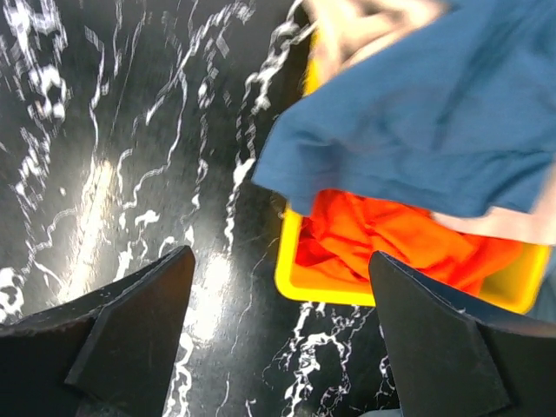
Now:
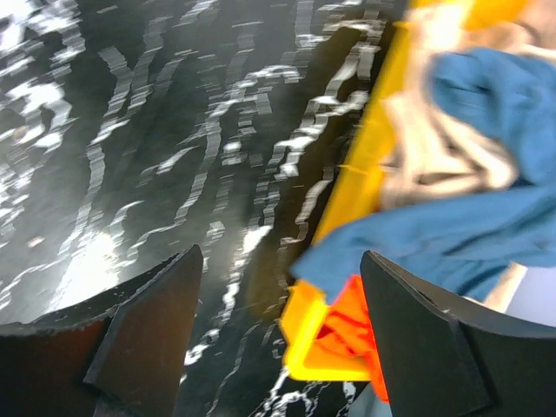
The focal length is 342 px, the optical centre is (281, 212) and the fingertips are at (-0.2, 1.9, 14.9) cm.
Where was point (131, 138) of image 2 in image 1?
[117, 97]
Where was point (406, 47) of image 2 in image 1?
out of view
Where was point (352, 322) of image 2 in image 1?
[348, 241]
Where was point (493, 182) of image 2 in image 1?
[414, 20]
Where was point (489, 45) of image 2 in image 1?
out of view
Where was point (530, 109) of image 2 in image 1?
out of view
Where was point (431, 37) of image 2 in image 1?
out of view
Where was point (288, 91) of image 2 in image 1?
[243, 28]
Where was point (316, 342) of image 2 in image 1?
[317, 267]
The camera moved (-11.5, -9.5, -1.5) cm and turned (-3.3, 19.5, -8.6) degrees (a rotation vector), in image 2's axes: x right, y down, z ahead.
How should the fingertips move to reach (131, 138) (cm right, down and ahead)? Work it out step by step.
In image 1: (117, 97)
Lens distortion: small
Without the rotation = (117, 97) rotated by (3.3, -19.5, 8.6) degrees = (-40, -1)
Disparity in x = -40 - 131 = -171 px
Pixels from centre = -40 - 281 = -321 px
Depth = (focal length × move right - pixels from centre × move ahead) / disparity = (342 × (-11.5) - (-321) × (-1.5)) / (-171) = (-3933 - 481.5) / (-171) = -4414.5 / (-171) = 25.8 cm
Right of the camera = (x - centre x) × depth / focal length = (131 - 281) × 25.8 / 342 = -11.3 cm
Down from the camera = (y - centre y) × depth / focal length = (138 - 212) × 25.8 / 342 = -5.6 cm
From the fingertips = (right, down, depth) - fingertips = (-11.3, -5.6, 25.8) - (-0.2, 1.9, 14.9) = (-11.1, -7.5, 10.9) cm
Between the fingers? no
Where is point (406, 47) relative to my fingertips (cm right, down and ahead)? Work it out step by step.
In image 1: out of view, so can't triangulate
Estimated depth ≈ 26.4 cm
Right of the camera ≈ 9.8 cm
Down from the camera ≈ -12.9 cm
From the fingertips = (right, down, depth) - fingertips = (9.8, -12.9, 26.4) - (-0.2, 1.9, 14.9) = (10.0, -14.8, 11.5) cm
Between the fingers? no
